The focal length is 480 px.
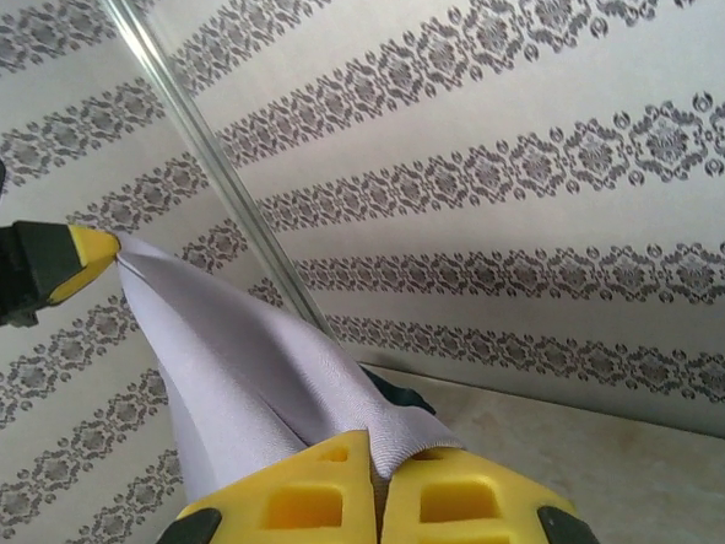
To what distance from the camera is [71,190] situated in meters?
0.73

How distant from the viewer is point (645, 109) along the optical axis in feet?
1.29

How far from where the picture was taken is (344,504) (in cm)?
6.6

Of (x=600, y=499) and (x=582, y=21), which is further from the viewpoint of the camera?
(x=600, y=499)

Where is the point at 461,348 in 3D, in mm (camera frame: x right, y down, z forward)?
(156, 119, 754)

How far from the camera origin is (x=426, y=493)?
0.07 meters

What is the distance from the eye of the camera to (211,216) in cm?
87.6

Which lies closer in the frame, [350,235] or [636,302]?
[636,302]

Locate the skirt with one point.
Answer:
[260, 367]

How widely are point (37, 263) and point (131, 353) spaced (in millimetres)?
479

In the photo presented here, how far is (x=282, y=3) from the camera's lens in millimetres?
577

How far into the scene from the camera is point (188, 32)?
0.72 metres

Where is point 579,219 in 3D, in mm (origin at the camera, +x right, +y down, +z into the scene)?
(223, -54, 491)

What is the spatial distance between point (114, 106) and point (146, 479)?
0.61 meters

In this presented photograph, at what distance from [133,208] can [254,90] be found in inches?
11.14

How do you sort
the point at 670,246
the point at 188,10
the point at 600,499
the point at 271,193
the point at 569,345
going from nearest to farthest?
the point at 670,246, the point at 600,499, the point at 569,345, the point at 188,10, the point at 271,193

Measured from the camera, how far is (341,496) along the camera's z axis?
0.07 meters

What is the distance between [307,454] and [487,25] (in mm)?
456
